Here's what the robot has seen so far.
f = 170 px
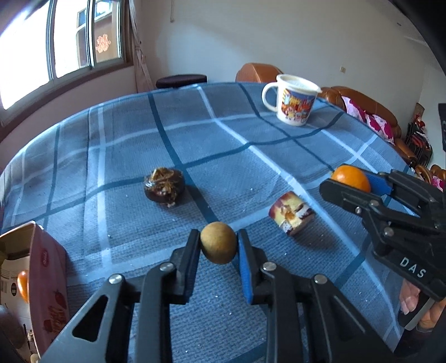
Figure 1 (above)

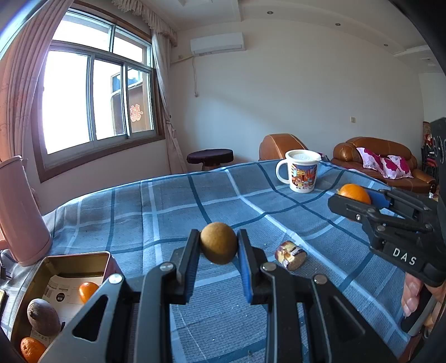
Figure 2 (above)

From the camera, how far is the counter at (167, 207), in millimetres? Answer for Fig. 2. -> Close to 371 mm.
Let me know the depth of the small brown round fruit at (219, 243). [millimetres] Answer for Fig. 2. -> It's about 103 mm away.
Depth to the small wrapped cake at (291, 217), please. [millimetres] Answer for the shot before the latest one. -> Depth: 131 mm.
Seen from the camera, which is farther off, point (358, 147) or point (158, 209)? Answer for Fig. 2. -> My answer is point (358, 147).
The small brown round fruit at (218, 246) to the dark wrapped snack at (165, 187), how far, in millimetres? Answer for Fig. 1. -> About 80 mm, straight-line.
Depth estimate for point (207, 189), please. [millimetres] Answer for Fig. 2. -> Close to 421 mm.
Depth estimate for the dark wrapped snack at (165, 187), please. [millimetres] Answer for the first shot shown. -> Depth: 152 mm.
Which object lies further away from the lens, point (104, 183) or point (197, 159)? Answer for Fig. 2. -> Point (197, 159) is further.
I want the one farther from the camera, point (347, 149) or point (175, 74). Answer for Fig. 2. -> Point (175, 74) is deeper.
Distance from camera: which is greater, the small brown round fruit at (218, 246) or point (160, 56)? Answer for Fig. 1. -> Farther: point (160, 56)
